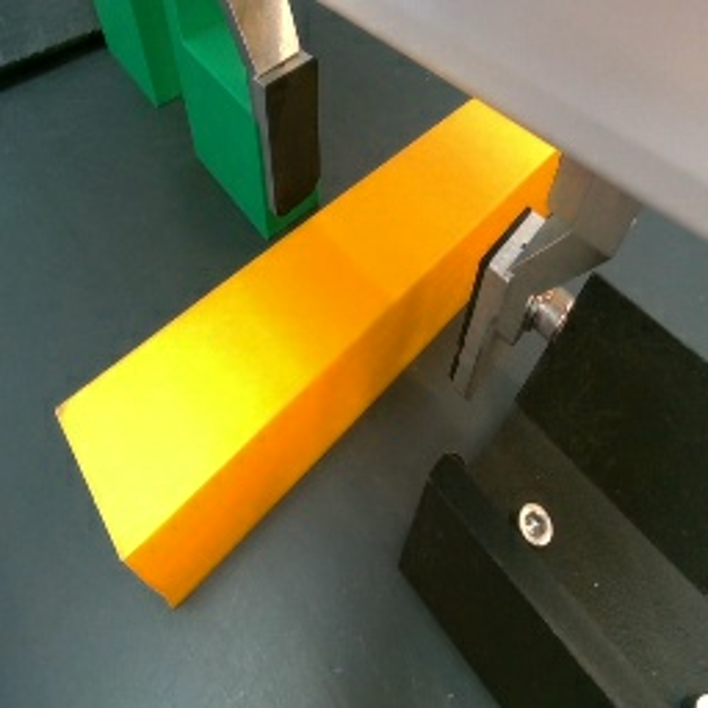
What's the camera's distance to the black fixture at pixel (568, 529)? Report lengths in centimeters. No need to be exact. 13 cm
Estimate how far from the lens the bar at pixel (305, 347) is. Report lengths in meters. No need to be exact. 0.12 m
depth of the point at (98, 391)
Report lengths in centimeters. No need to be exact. 11 cm
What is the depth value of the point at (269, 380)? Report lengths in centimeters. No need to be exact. 11 cm
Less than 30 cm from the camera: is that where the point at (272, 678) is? yes
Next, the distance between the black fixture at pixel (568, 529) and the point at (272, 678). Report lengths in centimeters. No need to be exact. 9 cm
